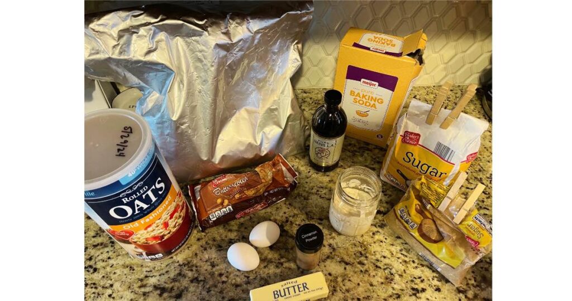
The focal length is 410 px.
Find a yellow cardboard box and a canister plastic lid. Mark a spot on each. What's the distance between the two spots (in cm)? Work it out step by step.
Yellow cardboard box: at (376, 80), depth ~ 78.7 cm
Canister plastic lid: at (111, 144), depth ~ 57.2 cm
Gap across the image ~ 44.0 cm
Depth gap = 78.7 - 57.2 = 21.5 cm
Straight-line distance = sqrt(gap across the image**2 + depth gap**2) = sqrt(44.0**2 + 21.5**2) = 49.0 cm
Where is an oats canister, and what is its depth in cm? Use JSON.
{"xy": [132, 187], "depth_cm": 56.7}
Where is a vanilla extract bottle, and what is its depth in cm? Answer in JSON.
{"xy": [328, 133], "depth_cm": 77.1}
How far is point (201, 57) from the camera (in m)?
0.695
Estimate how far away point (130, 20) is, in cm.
65.1
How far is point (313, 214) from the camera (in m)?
0.796
